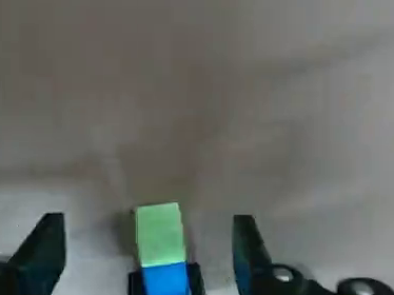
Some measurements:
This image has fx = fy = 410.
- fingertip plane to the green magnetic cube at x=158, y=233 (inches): 1.0
